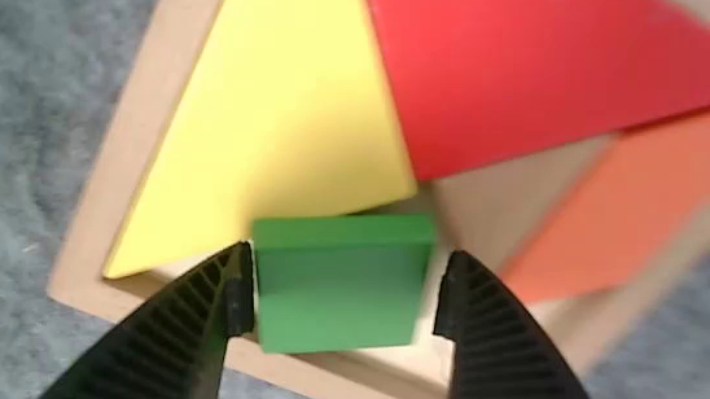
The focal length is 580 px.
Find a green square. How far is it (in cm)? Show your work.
Location: (341, 296)
Edge pixels: (256, 288), (430, 278)
Size in the image = √((430 − 256)² + (288 − 278)²) = 174 px
Real size ≈ 3.8 cm
Depth = focal length × real size / size in the image = 580 × 3.8 / 174 = 12.7 cm
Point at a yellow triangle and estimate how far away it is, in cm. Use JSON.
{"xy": [284, 109], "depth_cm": 11.8}
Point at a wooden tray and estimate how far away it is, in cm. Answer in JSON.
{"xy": [163, 82], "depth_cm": 11.4}
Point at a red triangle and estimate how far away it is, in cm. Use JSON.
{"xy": [503, 5], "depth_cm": 11.0}
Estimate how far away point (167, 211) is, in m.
0.13
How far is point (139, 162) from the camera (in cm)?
12.1
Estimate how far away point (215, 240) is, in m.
0.13
